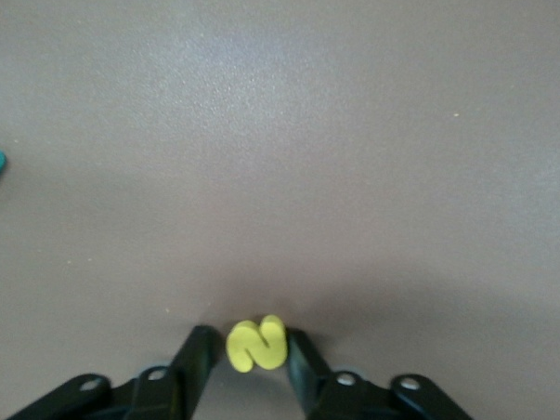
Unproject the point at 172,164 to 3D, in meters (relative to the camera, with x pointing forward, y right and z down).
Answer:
(0.155, -0.046, -0.020)

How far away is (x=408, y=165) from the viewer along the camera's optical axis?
0.148m

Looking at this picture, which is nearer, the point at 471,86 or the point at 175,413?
the point at 175,413

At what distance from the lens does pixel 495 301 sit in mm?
147

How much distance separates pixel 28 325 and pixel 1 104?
0.330ft

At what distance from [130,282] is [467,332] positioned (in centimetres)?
14.5

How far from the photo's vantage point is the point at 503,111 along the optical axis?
14.4 centimetres

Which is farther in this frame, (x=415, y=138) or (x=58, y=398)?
(x=415, y=138)

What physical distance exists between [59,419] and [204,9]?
6.09 inches

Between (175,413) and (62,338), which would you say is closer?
(175,413)

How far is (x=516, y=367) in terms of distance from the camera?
0.147 m

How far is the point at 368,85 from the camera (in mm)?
148

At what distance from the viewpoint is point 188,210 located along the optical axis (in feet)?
0.507

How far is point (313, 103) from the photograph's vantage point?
150 millimetres

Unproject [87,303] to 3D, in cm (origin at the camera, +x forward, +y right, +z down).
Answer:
(15.9, -8.6, 4.2)

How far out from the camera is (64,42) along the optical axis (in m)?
0.157

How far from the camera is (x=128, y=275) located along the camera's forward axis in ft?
0.516

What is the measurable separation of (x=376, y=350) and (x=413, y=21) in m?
0.136

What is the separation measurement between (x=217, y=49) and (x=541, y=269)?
0.529 feet

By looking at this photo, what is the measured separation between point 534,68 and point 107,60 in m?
0.177

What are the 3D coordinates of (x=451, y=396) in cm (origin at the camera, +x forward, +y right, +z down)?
(14.9, 7.2, 7.8)
